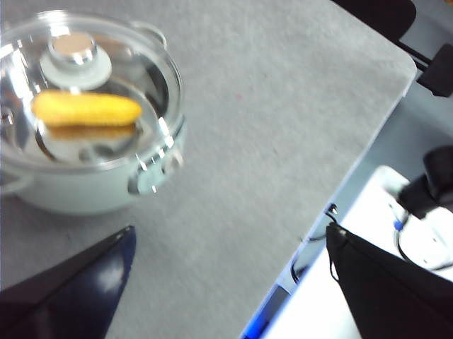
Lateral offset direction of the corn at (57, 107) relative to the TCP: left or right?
That's left.
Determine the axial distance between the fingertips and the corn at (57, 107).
I'd say 25.9 cm.
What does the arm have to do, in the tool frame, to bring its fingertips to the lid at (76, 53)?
Move 15.7 cm to the left, 6.8 cm up and 23.3 cm forward.
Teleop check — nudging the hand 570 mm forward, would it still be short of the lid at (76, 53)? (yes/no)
no
